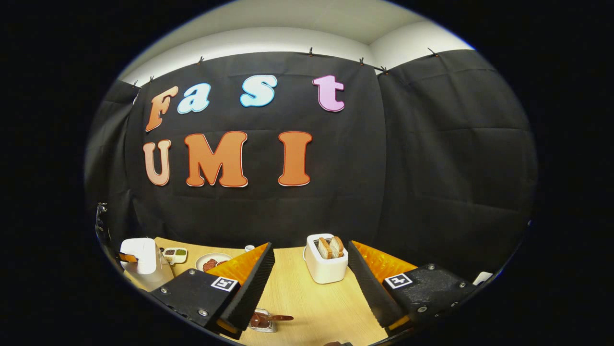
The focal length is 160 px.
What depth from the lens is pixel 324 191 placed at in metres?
0.815

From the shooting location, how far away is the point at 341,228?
0.872m

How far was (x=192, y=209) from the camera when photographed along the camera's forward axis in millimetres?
673

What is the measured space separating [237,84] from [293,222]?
3.048 feet

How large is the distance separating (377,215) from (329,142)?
0.604 m

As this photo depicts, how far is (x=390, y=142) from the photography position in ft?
2.632

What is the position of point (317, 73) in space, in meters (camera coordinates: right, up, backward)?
(0.048, 0.686, -0.707)

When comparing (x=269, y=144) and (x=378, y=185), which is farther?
(x=378, y=185)

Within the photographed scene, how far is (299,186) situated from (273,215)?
0.736ft

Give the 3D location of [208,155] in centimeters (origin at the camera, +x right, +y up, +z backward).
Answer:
(-51.5, 12.1, -65.8)

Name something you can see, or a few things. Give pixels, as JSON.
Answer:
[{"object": "spoon", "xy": [273, 318]}]

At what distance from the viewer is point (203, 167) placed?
66.0 cm

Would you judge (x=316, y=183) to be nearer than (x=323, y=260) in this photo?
No

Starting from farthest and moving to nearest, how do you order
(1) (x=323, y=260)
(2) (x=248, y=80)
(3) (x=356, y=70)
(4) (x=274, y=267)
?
(3) (x=356, y=70), (2) (x=248, y=80), (4) (x=274, y=267), (1) (x=323, y=260)

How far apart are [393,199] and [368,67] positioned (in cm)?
102.3

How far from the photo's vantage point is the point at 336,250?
1.489 ft

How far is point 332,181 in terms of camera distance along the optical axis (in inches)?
32.12

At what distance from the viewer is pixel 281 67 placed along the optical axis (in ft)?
2.168
